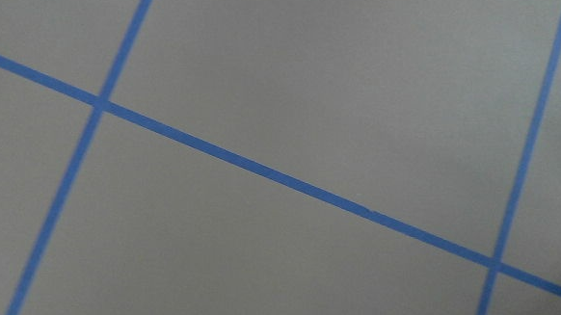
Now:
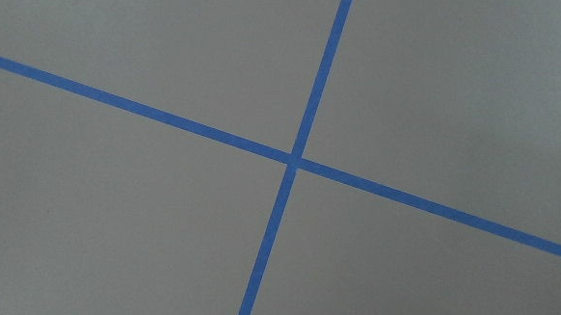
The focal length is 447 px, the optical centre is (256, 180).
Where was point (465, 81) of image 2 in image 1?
[313, 55]
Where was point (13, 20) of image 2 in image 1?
out of view
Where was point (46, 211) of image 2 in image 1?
out of view
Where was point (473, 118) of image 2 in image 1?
[320, 90]
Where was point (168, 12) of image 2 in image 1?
out of view
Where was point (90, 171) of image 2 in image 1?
out of view
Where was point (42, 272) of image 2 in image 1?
out of view
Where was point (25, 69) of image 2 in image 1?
out of view
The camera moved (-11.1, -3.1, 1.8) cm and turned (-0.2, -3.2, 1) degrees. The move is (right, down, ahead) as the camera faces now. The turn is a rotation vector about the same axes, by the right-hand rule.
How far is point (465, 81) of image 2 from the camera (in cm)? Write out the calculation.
Match in image 1: (313, 55)
Lens distortion: small
Without the rotation = (313, 55) rotated by (0.2, 3.2, -1) degrees = (336, 51)
Parallax in x = 336 - 465 = -129 px
Pixels from centre = 336 - 256 = 80 px
Depth = (focal length * move right - pixels from centre * move ahead) / parallax = (447 * (-11.1) - 80 * 1.8) / (-129) = (-4961.7 - 144) / (-129) = -5105.7 / (-129) = 39.6 cm
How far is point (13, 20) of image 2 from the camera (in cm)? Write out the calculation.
Match in image 1: out of view, so can't triangulate
Estimated depth ~ 38.9 cm
